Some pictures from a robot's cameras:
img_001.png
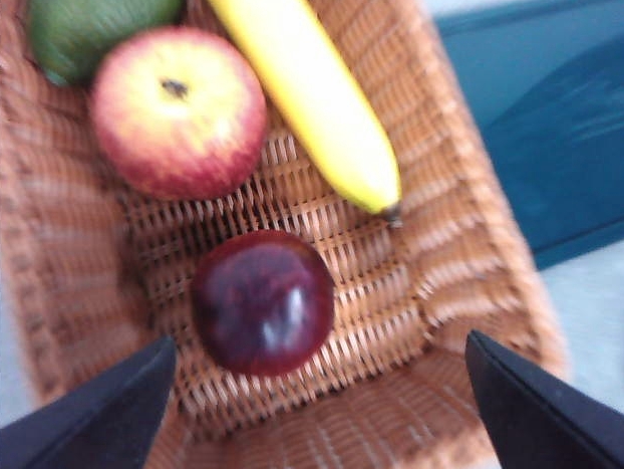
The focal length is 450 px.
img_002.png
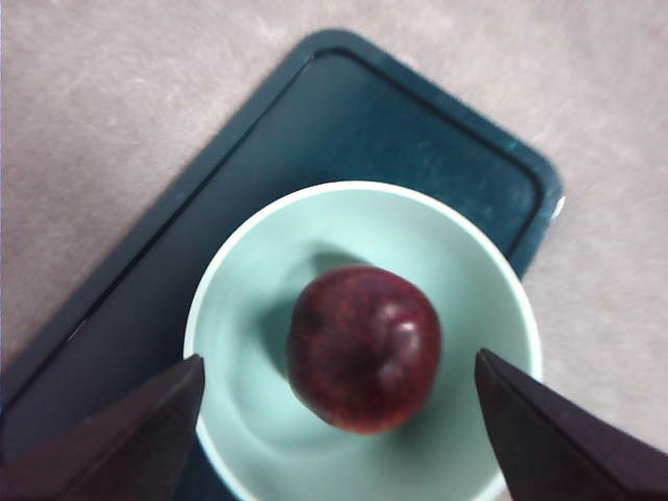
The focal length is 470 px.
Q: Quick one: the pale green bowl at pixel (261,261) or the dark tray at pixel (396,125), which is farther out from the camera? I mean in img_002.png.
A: The dark tray
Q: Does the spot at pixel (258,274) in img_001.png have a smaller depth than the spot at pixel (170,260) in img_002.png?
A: Yes
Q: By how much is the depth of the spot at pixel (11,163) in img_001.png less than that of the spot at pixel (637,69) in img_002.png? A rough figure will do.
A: 11 centimetres
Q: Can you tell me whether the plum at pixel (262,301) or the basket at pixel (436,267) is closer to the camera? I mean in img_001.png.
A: The plum
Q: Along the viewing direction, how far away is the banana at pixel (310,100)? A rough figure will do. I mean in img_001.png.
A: 21 centimetres
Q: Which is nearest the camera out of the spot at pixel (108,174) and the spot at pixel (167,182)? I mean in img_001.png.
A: The spot at pixel (167,182)
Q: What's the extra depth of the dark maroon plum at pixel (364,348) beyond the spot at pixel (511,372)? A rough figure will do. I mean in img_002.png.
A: 6 centimetres
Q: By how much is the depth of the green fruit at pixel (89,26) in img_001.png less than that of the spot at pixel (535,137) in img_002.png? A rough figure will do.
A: 8 centimetres
